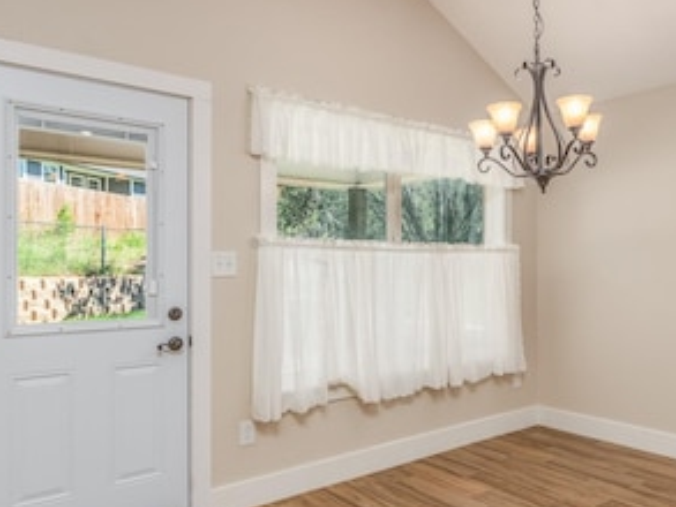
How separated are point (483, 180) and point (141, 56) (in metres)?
2.37

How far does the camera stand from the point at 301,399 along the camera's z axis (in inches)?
137

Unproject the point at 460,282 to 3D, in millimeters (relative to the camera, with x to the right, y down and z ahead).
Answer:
(912, 209, 4182)

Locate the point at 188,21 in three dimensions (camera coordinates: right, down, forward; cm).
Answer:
(-72, -119, 327)

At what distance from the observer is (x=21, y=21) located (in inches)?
114

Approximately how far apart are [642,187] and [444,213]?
1.44m

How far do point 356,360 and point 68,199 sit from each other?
1.75 m

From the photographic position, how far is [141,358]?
3.13 meters

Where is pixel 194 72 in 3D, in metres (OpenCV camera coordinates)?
(-0.69, -0.94, 3.28)

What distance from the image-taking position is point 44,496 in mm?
2895

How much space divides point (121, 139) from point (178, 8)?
758 mm

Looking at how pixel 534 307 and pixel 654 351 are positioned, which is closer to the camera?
pixel 654 351

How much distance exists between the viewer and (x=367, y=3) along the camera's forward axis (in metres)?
3.85

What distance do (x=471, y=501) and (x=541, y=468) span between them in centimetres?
70

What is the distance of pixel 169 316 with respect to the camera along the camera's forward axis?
10.5 feet

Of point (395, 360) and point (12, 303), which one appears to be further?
point (395, 360)

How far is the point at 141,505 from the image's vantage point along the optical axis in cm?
311

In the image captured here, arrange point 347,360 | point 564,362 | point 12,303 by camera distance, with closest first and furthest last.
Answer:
point 12,303 → point 347,360 → point 564,362

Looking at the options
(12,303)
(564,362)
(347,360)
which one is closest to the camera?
(12,303)

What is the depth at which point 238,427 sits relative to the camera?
11.0ft

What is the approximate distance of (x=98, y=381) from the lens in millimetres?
3025

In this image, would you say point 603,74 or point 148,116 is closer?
point 148,116

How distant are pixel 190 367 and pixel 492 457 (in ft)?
6.88
